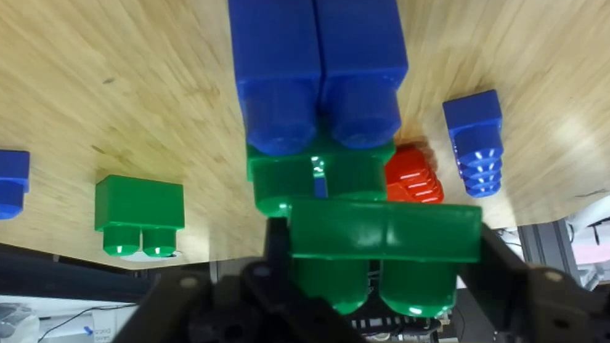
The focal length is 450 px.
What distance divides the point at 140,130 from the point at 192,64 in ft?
0.265

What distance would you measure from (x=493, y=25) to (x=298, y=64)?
0.102 m

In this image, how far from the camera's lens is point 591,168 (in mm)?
465

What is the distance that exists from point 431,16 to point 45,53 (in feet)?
0.534

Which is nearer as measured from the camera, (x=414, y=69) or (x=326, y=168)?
(x=326, y=168)

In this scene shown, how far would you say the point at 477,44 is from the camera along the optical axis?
8.63 inches

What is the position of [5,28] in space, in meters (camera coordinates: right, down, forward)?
(-0.114, -0.055, 0.173)

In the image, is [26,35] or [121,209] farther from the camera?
[121,209]

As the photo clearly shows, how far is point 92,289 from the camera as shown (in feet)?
3.001

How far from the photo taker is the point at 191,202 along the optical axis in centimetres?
43.4

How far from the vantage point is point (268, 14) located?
0.540 feet

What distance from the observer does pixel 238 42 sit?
16.1cm

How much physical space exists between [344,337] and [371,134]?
3.62 inches

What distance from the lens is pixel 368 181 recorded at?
0.580ft

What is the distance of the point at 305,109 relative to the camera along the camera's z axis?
161mm

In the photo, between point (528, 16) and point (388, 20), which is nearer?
point (388, 20)

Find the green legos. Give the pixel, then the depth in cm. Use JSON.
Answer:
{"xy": [384, 233], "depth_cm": 14.0}

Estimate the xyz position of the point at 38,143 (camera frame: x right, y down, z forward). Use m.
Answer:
(-0.160, -0.017, 0.271)
